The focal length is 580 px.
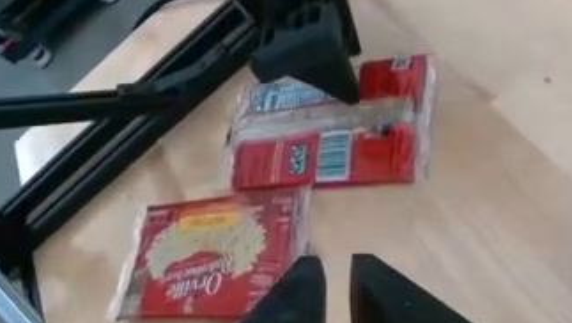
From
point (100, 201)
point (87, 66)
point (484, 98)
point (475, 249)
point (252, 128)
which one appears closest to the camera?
point (475, 249)

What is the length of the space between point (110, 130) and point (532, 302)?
16.80 inches

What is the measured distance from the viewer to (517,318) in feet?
1.062

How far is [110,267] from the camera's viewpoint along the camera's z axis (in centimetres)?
51.9

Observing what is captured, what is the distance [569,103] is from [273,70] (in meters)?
0.190

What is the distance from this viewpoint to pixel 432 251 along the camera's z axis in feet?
1.207

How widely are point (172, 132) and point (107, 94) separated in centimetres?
7.1

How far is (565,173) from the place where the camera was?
1.146 feet

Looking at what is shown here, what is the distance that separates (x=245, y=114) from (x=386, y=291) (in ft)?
1.420

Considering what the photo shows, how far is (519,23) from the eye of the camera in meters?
0.415

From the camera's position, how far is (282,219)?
43.3cm

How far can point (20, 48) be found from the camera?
2.584 m

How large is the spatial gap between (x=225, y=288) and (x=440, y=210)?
165 millimetres

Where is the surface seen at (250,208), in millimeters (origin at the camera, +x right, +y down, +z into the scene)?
(-28, 38, 456)

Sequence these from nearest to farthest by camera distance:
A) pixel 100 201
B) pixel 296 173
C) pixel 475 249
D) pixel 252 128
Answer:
pixel 475 249 < pixel 296 173 < pixel 252 128 < pixel 100 201

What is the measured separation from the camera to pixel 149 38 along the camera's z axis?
0.651 m

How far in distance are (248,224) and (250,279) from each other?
4.7 centimetres

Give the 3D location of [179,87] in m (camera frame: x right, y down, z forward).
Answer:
(-0.101, -0.069, 0.546)

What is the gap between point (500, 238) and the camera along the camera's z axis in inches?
13.78

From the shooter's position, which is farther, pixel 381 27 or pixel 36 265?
pixel 36 265

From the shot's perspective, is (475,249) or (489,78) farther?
(489,78)

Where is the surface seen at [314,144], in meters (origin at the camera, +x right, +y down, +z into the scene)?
(0.022, -0.013, 0.449)

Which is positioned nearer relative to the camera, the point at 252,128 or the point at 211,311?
the point at 211,311
